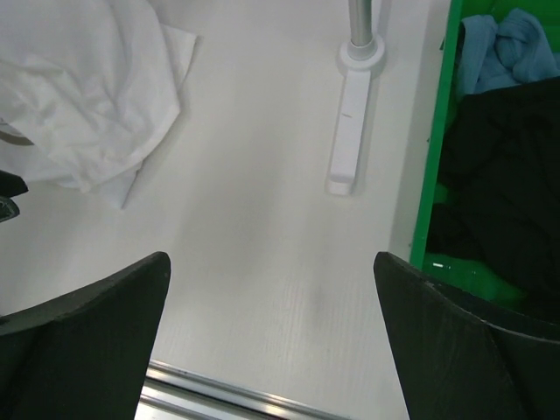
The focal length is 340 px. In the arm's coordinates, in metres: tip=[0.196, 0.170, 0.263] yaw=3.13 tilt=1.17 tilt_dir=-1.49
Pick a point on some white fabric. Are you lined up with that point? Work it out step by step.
White fabric: pixel (94, 72)
Spot straight below the gripper: (320, 293)
Gap right in the image ≈ -0.285 m
Gap up in the image ≈ 0.283 m
Image right, in the arm's axes = (cos(yaw), sin(yaw)) = (cos(3.13), sin(3.13)) = (-1.000, 0.012)
Image up, in the arm's axes = (-sin(yaw), cos(yaw)) = (-0.012, -1.000)
Move = gap right * image right + gap up * image up = -0.285 * (-1.000, 0.012) + 0.283 * (-0.012, -1.000) = (0.282, -0.286) m
New position = tip + move = (0.196, 0.170) + (0.282, -0.286) = (0.478, -0.116) m
Distance to move = sqrt(0.282^2 + (-0.286)^2) = 0.402 m
Lined up (within 0.02 m)? 0.402 >= 0.02, so no
